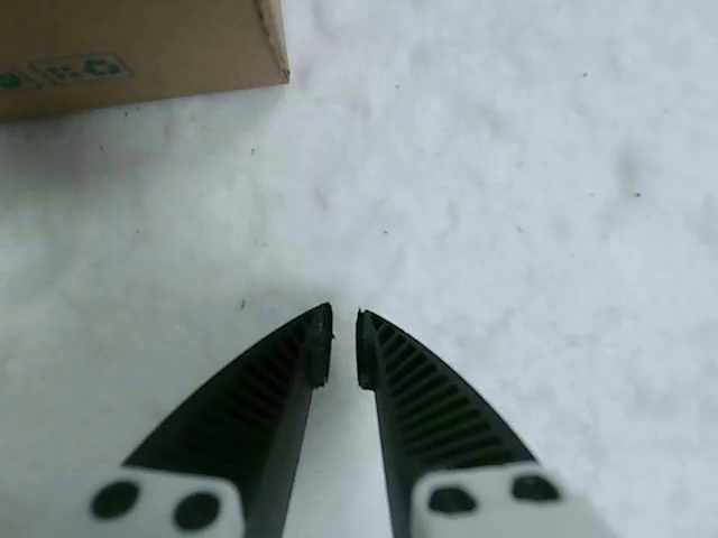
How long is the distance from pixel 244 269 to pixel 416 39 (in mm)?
79

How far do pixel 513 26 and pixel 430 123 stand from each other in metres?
0.04

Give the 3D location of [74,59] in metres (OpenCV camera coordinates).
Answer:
(-0.064, -0.045, 0.109)

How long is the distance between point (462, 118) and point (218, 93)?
6.7 centimetres

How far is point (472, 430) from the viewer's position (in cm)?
9.1

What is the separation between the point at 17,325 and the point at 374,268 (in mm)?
96

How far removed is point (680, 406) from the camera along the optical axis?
13.6 centimetres

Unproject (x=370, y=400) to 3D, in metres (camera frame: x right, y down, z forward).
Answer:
(0.000, 0.035, 0.134)

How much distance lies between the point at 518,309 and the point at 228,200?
3.31 inches

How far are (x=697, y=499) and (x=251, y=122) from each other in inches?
6.17

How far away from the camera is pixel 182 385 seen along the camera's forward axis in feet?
0.44

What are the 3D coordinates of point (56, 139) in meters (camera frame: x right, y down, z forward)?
(-0.085, -0.035, 0.138)

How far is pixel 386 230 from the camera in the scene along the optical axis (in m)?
0.14

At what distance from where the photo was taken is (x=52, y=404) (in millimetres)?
133

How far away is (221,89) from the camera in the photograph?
136 millimetres

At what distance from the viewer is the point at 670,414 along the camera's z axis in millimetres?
136

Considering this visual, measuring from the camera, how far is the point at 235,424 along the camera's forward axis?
0.300 feet

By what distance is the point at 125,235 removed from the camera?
13.6 cm
